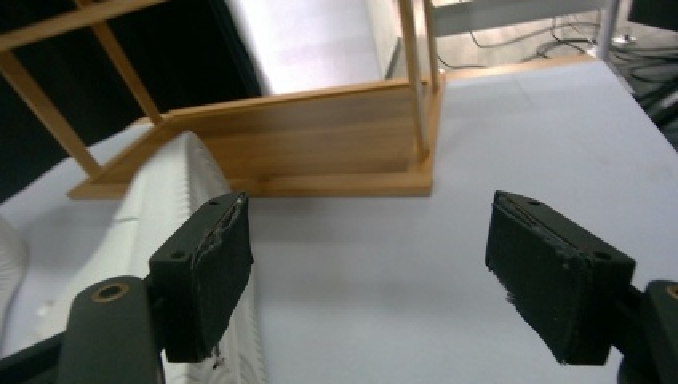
Depth-wise, which is further back, the surface at 120,255 or the surface at 427,237?
[A] the surface at 120,255 [B] the surface at 427,237
Answer:
[B]
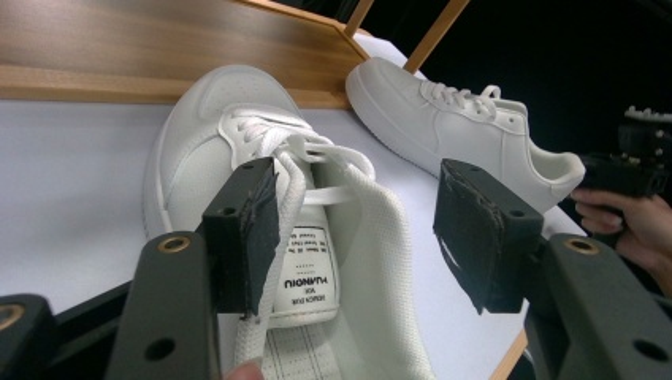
Depth-wise, which is further back, the surface at 91,219 or the surface at 488,141?
[A] the surface at 488,141 [B] the surface at 91,219
Answer:
[A]
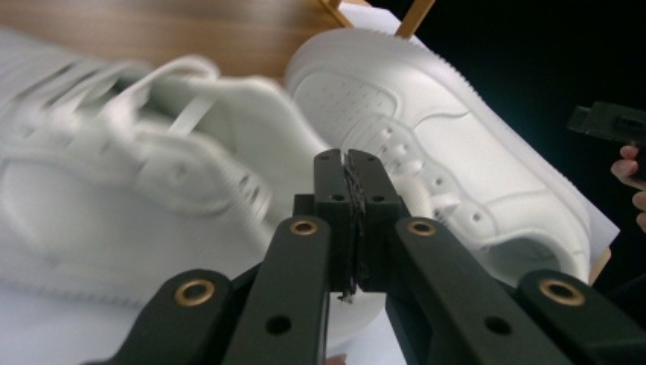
Depth-wise, which is further back, the surface at 497,225 or the surface at 296,46?
[A] the surface at 497,225 [B] the surface at 296,46
Answer:
[B]
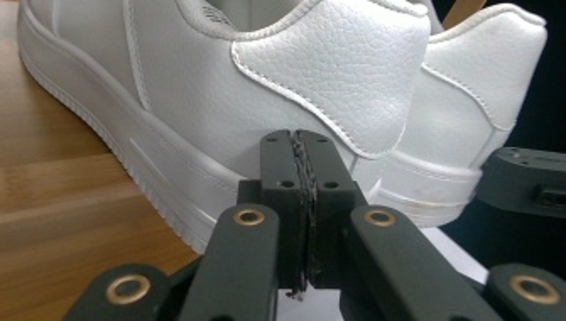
Depth-wise, which is further back, the surface at 24,149 or the surface at 431,259?
[A] the surface at 24,149 [B] the surface at 431,259
Answer:
[A]
